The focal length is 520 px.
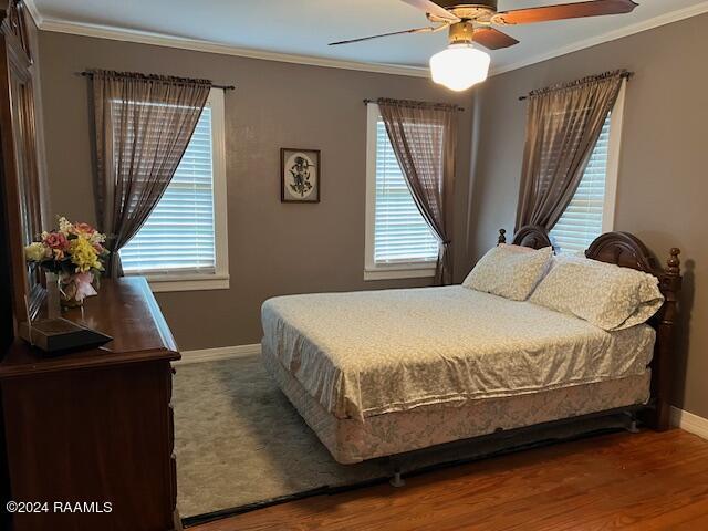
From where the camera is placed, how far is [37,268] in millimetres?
2543

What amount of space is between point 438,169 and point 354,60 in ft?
4.22

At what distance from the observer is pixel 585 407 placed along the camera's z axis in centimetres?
310

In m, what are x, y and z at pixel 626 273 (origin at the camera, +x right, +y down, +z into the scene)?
(1.68, 0.05, 3.20)

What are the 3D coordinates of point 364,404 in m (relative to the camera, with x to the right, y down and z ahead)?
(0.05, 0.67, 2.50)

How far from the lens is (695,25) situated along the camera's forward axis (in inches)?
127

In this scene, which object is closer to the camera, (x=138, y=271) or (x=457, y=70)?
(x=457, y=70)

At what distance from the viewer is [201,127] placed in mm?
4285

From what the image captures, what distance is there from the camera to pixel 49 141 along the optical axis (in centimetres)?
383

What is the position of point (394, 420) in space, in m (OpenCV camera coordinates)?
(0.20, 0.78, 2.59)

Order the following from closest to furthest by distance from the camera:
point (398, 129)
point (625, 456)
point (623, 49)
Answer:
point (625, 456) < point (623, 49) < point (398, 129)

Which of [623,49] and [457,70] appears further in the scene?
[623,49]

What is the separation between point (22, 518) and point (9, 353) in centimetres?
55

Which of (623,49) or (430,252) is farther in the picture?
(430,252)

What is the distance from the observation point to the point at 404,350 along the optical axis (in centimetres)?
267

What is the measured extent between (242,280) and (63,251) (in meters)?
2.27

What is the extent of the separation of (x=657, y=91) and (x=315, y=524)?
134 inches

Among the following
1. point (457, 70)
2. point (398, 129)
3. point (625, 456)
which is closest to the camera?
point (457, 70)

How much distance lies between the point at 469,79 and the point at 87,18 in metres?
2.78

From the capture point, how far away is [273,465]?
9.34ft

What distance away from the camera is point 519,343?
2.86m

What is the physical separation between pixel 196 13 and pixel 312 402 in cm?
261

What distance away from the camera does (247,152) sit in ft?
14.6
